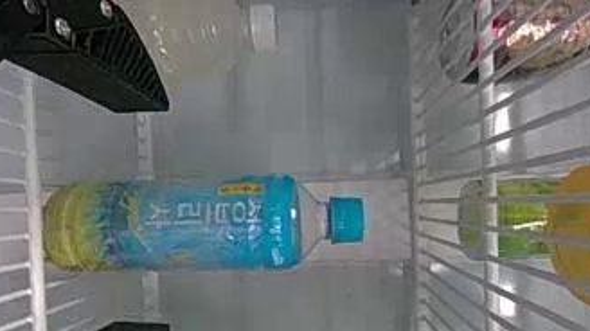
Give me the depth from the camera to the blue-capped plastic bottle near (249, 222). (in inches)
9.2 in

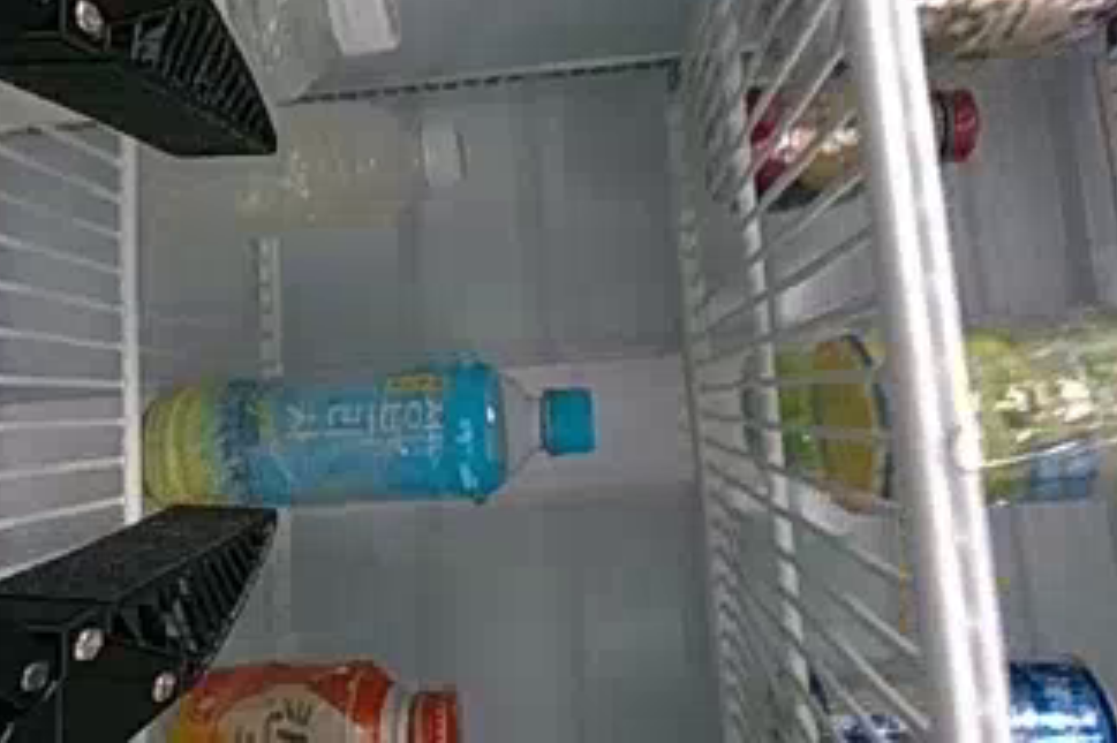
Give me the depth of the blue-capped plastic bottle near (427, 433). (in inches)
12.6 in

